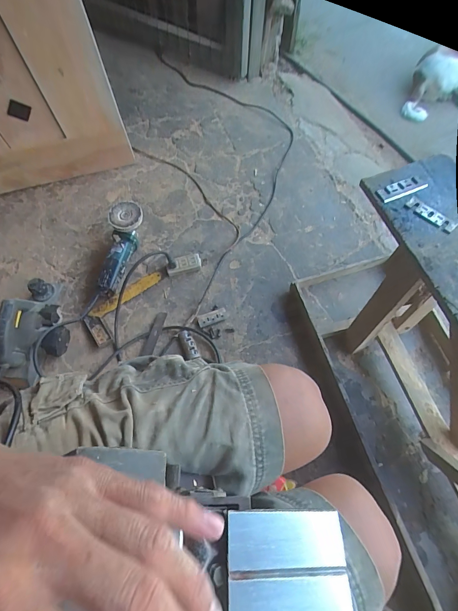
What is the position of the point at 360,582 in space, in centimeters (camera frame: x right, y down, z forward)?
(11.4, 23.9, 29.1)

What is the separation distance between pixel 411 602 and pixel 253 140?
1410mm

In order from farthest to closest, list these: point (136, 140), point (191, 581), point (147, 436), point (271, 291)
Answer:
point (136, 140) > point (271, 291) > point (147, 436) > point (191, 581)

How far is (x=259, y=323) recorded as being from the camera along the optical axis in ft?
2.982

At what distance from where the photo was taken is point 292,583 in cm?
23.5

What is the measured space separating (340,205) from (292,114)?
557mm

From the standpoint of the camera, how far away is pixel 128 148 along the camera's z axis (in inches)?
44.56

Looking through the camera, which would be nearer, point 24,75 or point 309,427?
point 309,427

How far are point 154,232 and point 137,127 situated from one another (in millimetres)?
545

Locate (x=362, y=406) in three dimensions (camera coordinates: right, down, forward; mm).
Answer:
(320, 241, 804)

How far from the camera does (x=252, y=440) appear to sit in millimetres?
329

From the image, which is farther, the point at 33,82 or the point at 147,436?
the point at 33,82

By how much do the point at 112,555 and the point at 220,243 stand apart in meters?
0.931

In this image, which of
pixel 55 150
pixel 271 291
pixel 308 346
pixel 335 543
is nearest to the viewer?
pixel 335 543

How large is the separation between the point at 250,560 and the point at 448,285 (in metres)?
0.439

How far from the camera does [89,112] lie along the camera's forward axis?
98.3cm

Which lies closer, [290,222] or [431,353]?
[431,353]

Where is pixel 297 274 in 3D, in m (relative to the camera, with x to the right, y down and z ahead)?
(0.198, -0.089, 0.968)

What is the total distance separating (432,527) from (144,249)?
3.237 feet

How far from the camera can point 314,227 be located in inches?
41.66

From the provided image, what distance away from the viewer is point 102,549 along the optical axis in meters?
0.150

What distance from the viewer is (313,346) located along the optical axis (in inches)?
33.14

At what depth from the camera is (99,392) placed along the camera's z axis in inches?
14.40
